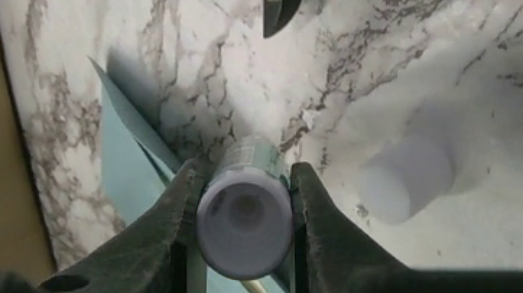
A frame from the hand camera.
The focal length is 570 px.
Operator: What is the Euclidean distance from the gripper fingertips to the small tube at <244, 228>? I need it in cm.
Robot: I'd put it at 3.3 centimetres.
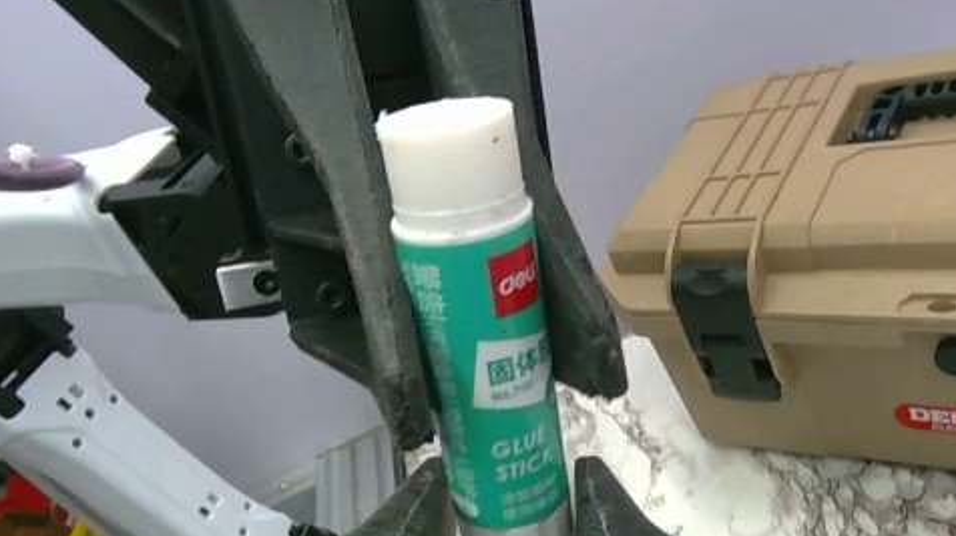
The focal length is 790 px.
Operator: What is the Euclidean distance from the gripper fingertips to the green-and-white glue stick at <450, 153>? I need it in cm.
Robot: I'd put it at 7.1 centimetres.
